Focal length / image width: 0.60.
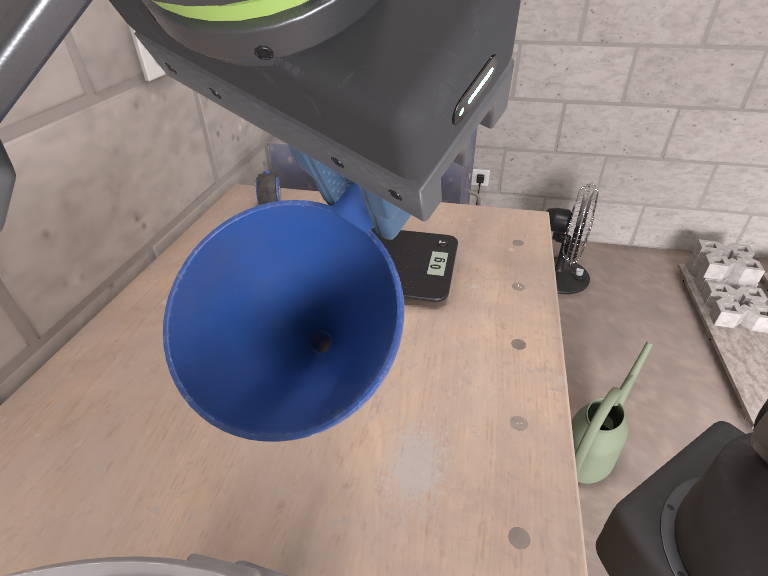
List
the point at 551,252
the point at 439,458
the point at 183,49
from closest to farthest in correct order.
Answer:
the point at 183,49 → the point at 439,458 → the point at 551,252

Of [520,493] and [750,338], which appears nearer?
[520,493]

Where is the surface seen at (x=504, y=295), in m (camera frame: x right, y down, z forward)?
(0.170, 0.011, 0.668)

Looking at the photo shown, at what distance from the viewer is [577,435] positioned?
52.06 inches

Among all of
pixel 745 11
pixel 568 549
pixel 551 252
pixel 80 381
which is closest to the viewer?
pixel 568 549

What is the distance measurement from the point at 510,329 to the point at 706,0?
1.863 meters

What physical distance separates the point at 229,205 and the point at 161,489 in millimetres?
571

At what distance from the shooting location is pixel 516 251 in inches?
29.75

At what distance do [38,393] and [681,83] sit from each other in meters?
2.289

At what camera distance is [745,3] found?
1.706m

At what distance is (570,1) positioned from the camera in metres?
1.814

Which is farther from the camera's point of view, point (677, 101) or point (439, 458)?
point (677, 101)

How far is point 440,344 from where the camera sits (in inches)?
23.34

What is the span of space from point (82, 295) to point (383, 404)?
43.0 centimetres

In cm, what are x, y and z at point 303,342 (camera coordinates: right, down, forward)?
(-4.8, 3.3, 28.5)

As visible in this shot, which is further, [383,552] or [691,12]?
[691,12]

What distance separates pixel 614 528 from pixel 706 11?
2035 mm

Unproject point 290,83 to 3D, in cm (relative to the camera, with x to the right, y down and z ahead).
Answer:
(-2.2, -4.7, 11.0)

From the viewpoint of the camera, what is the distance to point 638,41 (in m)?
1.844

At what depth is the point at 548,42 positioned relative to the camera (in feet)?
6.275

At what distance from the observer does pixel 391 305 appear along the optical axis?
224mm

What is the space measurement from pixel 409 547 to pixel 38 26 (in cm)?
42.2

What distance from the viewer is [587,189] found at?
223.8cm
